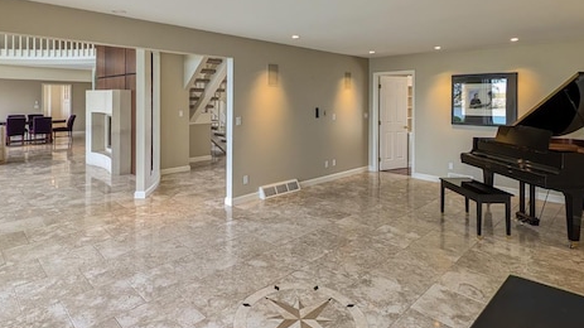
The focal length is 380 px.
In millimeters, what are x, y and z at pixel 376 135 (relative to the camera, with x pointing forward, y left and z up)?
(8385, -1820, 613)

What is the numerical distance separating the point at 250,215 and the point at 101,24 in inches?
113

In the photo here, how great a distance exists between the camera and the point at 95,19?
4069 millimetres

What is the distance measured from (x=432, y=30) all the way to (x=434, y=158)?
9.72 ft

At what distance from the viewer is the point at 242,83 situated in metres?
5.69

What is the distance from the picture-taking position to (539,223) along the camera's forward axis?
4.79m

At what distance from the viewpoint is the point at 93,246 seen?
3.84 metres

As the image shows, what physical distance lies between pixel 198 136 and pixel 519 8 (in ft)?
23.7

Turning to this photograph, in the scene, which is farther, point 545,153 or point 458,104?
point 458,104

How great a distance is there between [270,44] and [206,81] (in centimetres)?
304

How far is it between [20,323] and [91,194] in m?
3.89

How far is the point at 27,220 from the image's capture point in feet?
15.2

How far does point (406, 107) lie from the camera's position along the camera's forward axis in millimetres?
8915

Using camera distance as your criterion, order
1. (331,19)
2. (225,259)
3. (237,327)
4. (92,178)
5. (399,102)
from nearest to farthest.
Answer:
1. (237,327)
2. (225,259)
3. (331,19)
4. (92,178)
5. (399,102)

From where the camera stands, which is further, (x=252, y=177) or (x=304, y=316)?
(x=252, y=177)

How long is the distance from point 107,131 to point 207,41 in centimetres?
472

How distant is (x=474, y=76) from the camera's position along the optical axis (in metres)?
6.76

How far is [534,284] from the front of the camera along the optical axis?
1303mm

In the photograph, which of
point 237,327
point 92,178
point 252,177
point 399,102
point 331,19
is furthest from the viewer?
point 399,102

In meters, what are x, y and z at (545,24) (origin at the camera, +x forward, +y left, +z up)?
(4.75, -3.04, 1.67)

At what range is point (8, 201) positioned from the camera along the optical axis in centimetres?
550

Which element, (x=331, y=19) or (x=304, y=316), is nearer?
(x=304, y=316)

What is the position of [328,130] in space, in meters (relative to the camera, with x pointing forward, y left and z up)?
(7.39, -0.69, 0.64)
